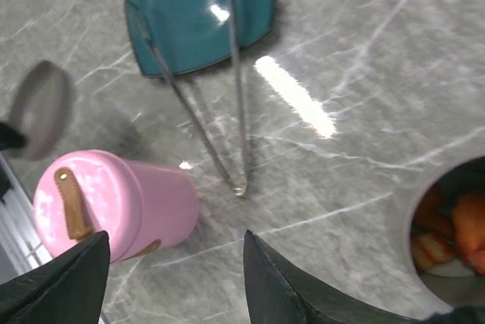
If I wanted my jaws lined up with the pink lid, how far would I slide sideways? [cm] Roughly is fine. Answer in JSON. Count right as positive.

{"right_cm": -6}

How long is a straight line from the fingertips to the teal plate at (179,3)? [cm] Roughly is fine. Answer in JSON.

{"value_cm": 40}

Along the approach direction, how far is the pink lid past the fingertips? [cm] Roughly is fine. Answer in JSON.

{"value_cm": 13}

